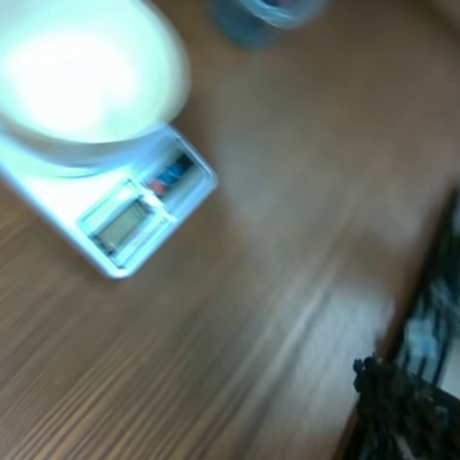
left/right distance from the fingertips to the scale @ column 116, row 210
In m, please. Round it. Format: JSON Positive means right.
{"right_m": -0.05}
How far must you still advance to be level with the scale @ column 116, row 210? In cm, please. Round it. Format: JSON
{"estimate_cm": 26}
